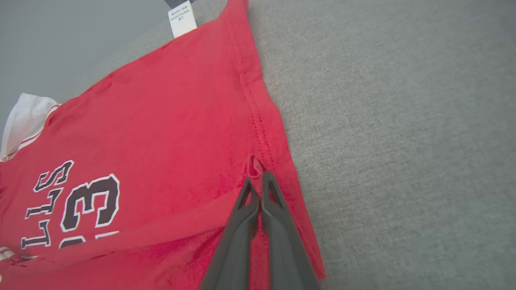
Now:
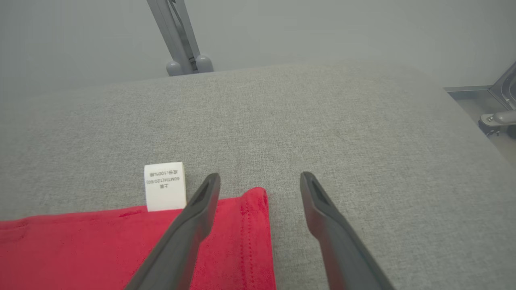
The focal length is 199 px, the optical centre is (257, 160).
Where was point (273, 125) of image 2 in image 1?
[270, 18]
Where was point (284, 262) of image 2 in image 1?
[299, 140]
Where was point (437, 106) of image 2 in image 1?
out of view
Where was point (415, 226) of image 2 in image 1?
[447, 71]
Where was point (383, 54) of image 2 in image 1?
out of view
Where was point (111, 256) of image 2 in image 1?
[157, 170]
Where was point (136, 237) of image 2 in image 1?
[170, 153]
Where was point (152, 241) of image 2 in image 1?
[183, 152]
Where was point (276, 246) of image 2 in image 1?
[289, 129]
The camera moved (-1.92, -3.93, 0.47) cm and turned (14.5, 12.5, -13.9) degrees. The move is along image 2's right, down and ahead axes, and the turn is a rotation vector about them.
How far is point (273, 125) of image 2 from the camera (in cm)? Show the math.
Match in image 1: (270, 18)
Lens distortion: small
Without the rotation = (270, 18) rotated by (-14.5, -12.5, 13.9) degrees = (252, 85)
Shift in y = 85 − 125 = -40 px
Pixels from centre = 85 − 160 = -75 px
Depth = (focal length × move down − pixels from centre × move ahead) ÷ shift = (199 × (-3.93) − (-75) × 0.47) ÷ (-40) = (-782.07 − (-35.25)) ÷ (-40) = -746.82 ÷ (-40) = 18.7 cm
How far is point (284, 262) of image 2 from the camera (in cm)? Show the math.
Match in image 1: (299, 140)
Lens distortion: small
Without the rotation = (299, 140) rotated by (-14.5, -12.5, 13.9) degrees = (253, 196)
Shift in y = 196 − 262 = -66 px
Pixels from centre = 196 − 160 = 36 px
Depth = (focal length × move down − pixels from centre × move ahead) ÷ shift = (199 × (-3.93) − 36 × 0.47) ÷ (-66) = (-782.07 − 16.92) ÷ (-66) = -798.99 ÷ (-66) = 12.1 cm
